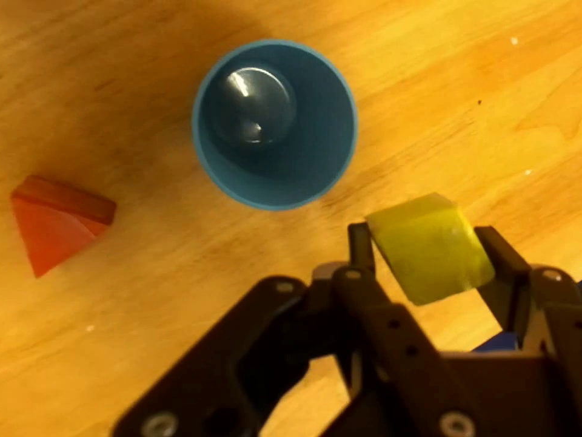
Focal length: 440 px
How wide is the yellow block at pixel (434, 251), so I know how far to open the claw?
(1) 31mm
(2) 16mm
1
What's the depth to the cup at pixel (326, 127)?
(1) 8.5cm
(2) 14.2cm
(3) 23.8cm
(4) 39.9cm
3
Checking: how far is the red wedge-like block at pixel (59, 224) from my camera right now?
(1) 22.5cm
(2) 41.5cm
1
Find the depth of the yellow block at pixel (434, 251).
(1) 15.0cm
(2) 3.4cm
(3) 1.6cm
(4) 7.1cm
1
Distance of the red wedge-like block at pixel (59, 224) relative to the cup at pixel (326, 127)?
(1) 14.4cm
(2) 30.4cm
1
